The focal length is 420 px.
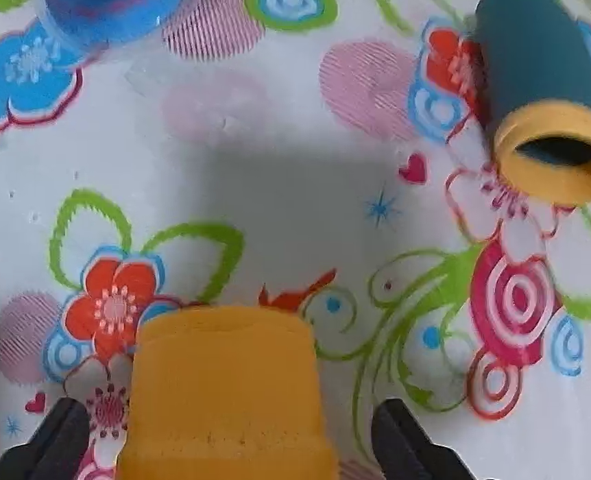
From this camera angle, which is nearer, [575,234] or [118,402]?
[118,402]

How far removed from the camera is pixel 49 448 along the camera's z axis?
0.075 meters

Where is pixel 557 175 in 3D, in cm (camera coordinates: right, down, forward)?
(13.5, -3.6, 18.5)

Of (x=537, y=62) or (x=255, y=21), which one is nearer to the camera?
(x=537, y=62)

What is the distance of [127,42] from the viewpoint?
0.182 m

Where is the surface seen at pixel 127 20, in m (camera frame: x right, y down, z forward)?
(-0.080, -0.115, 0.183)

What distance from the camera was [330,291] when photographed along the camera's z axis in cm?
15.7

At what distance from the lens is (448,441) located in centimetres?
14.6

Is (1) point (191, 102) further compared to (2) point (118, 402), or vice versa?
(1) point (191, 102)

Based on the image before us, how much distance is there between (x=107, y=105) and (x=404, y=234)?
14.0 centimetres

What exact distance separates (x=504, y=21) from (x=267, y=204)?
153 millimetres

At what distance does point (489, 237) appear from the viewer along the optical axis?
0.573ft

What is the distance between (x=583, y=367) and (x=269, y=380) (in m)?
0.162

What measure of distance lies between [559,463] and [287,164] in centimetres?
18.4

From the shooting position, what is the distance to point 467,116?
194 millimetres

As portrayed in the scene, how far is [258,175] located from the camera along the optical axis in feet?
0.550

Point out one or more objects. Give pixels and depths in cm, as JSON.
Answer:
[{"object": "orange cup", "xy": [224, 460], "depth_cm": 8.7}, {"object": "teal cup", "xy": [542, 89], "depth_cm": 14.6}]

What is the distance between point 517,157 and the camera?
0.181 m
